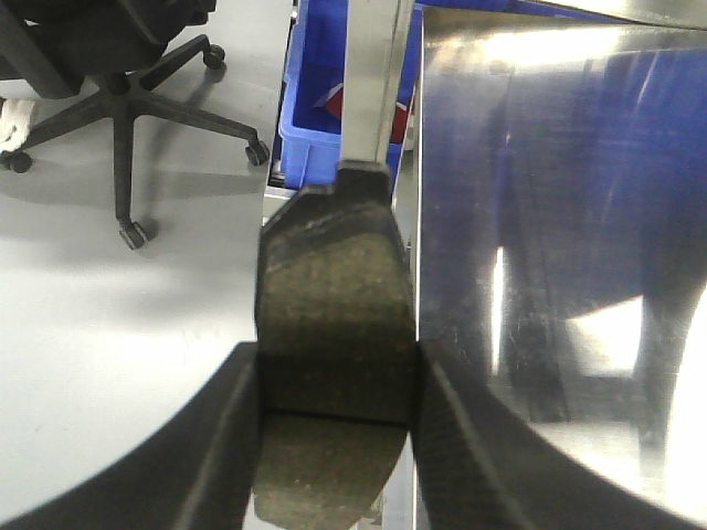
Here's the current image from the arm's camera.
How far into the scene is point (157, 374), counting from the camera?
1168 mm or so.

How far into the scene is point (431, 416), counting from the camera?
105 mm or so.

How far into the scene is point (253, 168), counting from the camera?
1442 mm or so.

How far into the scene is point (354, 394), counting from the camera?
119 mm or so.

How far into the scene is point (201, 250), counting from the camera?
1322 mm or so.

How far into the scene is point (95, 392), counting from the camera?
1145 mm or so.

